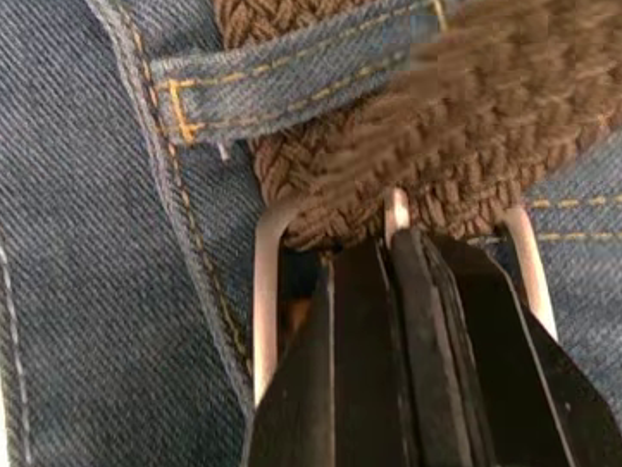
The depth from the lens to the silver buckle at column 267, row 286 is 9.0 cm.
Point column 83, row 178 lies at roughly 10.5 cm from the camera.
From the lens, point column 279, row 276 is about 9.3 cm away.
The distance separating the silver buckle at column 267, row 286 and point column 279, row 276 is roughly 0.3 cm.
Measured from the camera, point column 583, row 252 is 9.2 cm away.
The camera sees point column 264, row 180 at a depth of 9.8 cm.
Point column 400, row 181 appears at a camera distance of 8.7 cm.
